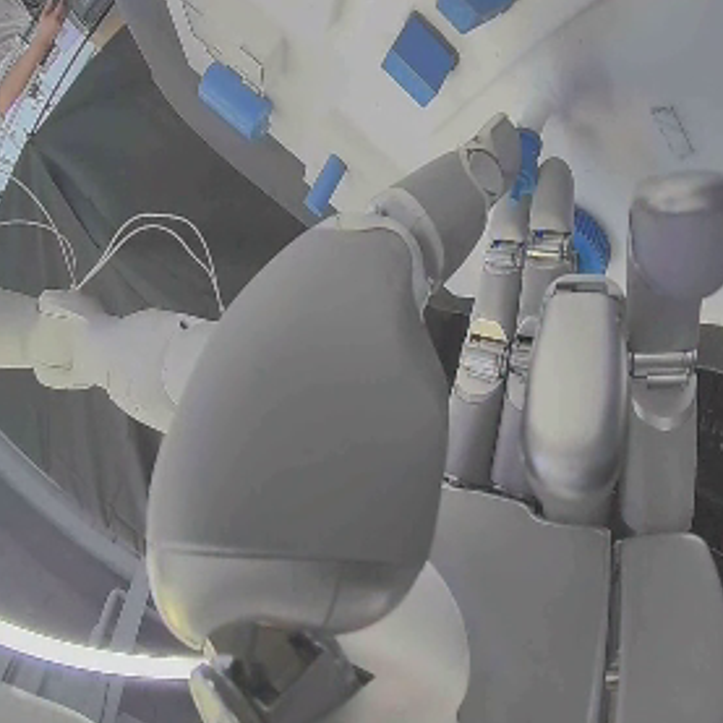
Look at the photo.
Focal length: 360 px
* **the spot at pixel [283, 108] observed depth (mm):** 273
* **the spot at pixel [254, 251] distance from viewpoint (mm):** 1156
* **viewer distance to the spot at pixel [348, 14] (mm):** 129
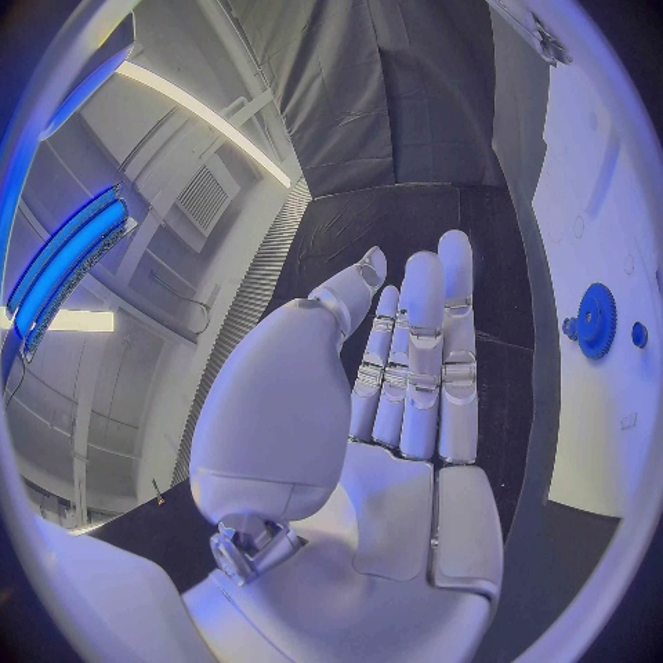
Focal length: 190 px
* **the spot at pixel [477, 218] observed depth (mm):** 752
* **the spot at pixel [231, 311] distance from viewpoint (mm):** 1411
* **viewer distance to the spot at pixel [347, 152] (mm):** 983
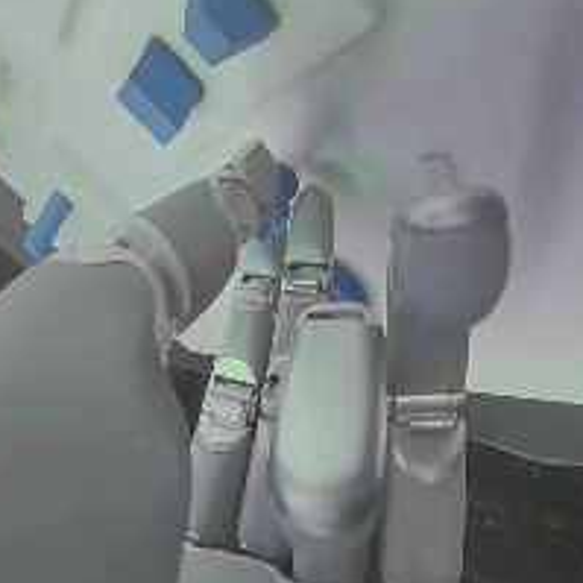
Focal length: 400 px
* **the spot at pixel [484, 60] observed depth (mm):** 92
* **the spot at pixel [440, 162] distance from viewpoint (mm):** 122
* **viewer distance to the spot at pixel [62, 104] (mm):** 171
